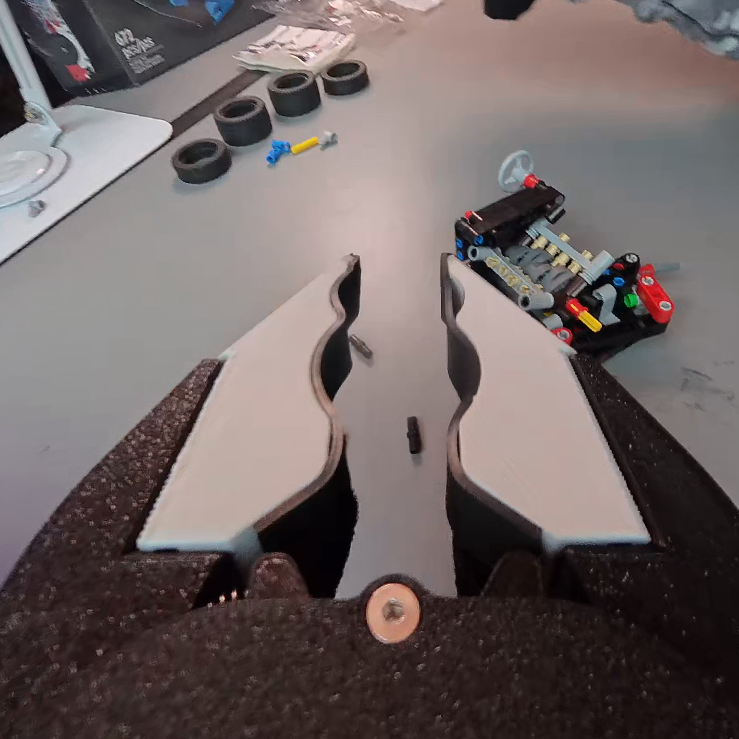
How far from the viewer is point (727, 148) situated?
276 mm

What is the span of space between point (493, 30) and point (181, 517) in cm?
53.5

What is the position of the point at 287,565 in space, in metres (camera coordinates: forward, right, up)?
(0.064, -0.009, -0.024)

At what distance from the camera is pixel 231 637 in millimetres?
55

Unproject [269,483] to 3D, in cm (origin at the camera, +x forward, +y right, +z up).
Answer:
(7.5, -1.4, -1.6)

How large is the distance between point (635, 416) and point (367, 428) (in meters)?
0.15

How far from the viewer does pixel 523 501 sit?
0.227 feet

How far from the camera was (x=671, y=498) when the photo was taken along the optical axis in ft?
0.22

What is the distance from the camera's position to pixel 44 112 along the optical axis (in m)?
0.41

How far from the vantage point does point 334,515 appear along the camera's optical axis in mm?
75

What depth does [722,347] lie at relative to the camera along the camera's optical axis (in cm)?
20.6

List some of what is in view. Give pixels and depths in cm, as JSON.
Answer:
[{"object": "small brick-built engine model", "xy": [562, 273], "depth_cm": 20.9}]

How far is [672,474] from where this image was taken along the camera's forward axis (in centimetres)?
7.0

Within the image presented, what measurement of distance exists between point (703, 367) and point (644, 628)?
19.6 centimetres
